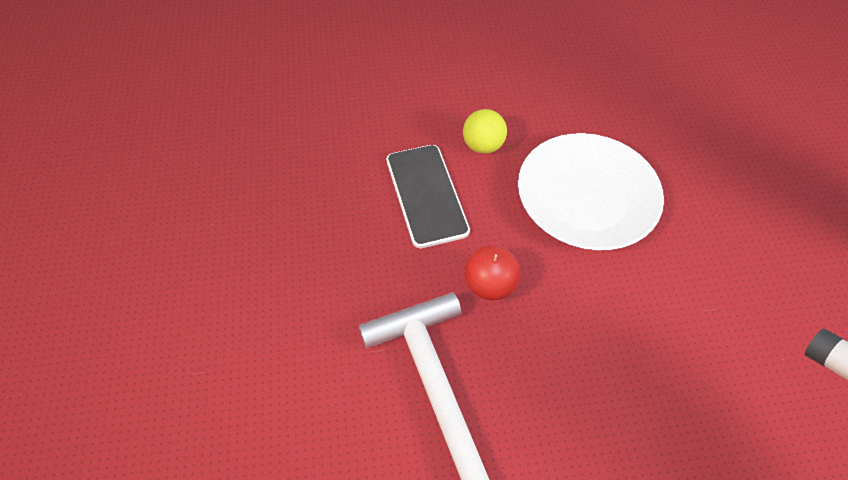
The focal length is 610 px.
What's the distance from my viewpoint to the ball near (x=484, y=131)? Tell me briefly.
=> Roughly 763 mm.
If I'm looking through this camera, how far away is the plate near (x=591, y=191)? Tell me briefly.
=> That's 772 mm.
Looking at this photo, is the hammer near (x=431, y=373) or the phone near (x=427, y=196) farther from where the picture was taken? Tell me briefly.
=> The phone is the more distant one.
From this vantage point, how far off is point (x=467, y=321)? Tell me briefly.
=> 682 mm from the camera.
